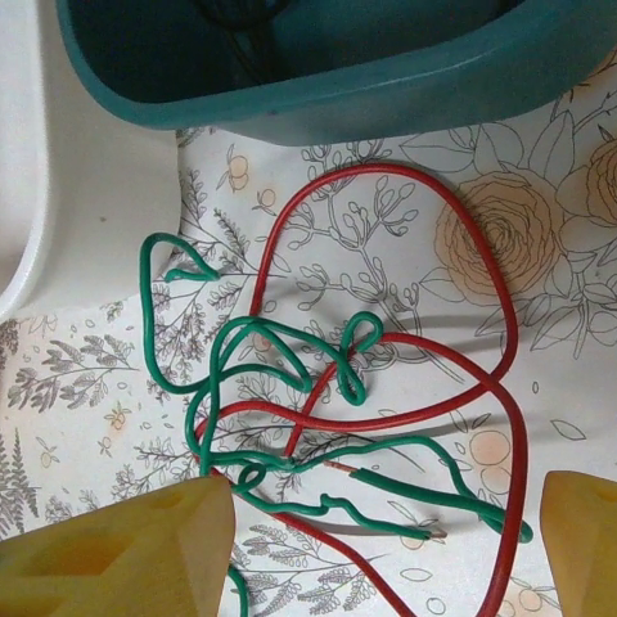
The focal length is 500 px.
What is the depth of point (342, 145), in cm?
17.8
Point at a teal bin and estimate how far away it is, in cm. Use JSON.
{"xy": [368, 70], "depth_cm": 9.7}
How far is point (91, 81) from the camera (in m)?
0.135
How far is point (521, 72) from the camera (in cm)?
10.9
